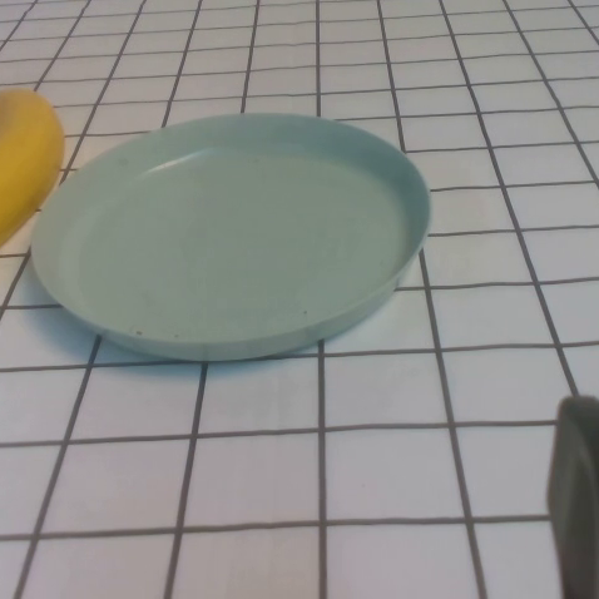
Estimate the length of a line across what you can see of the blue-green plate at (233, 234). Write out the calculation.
Physical span ~ 19.2 cm
Edges: (31, 237), (424, 237)
Apparent span = 424 - 31 = 393 px
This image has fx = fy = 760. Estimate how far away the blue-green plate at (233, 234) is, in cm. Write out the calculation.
Depth = focal length * physical span / apparent span = 760 * 19.2 / 393 = 37.1 cm
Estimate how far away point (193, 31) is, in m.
0.644
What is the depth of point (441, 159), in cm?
45.8
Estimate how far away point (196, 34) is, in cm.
63.8
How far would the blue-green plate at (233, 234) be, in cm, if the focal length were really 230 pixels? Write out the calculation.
Depth = focal length * physical span / apparent span = 230 * 19.2 / 393 = 11.2 cm
